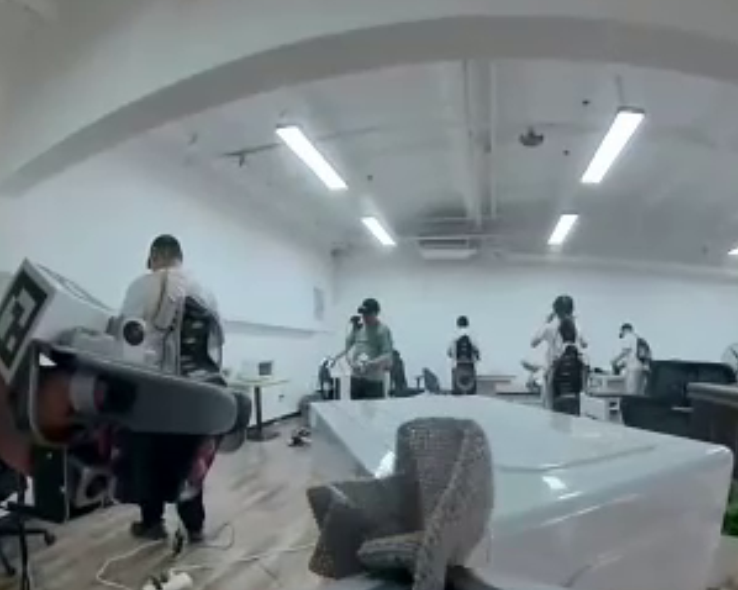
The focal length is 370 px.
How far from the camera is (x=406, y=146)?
13.484 feet

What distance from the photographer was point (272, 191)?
4.807 metres

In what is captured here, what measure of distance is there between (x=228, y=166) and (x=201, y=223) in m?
0.678

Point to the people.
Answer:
[373,349]

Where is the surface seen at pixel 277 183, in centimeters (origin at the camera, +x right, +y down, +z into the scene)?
(-111.4, -135.7, 467.1)

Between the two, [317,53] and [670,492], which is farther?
[317,53]

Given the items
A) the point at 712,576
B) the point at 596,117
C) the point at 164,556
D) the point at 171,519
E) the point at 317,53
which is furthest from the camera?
the point at 596,117

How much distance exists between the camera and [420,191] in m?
5.150

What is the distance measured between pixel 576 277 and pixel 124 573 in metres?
6.021

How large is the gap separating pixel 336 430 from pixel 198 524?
2376 millimetres

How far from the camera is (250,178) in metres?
4.477

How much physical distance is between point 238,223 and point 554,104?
3662 millimetres

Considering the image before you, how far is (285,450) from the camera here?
4037 millimetres

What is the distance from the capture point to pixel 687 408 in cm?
93.7

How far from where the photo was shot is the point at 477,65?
2.938 metres

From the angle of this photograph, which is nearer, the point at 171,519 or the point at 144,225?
the point at 171,519

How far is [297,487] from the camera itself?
2871mm

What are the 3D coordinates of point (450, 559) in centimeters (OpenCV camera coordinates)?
(2.0, 7.0, 8.2)
